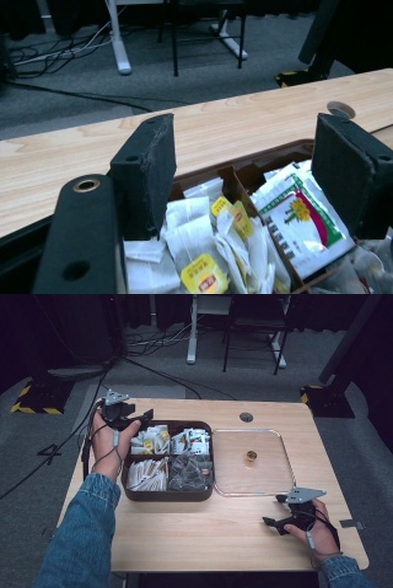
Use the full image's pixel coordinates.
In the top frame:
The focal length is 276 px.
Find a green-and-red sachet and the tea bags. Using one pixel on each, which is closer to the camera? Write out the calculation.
Green-and-red sachet: at (299, 219), depth ≈ 25.6 cm
Tea bags: at (202, 257), depth ≈ 21.8 cm
Depths: 21.8 < 25.6
Closer to the camera: tea bags
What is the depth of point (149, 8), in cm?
205.2
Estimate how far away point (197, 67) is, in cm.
175.9
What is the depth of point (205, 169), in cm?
26.6
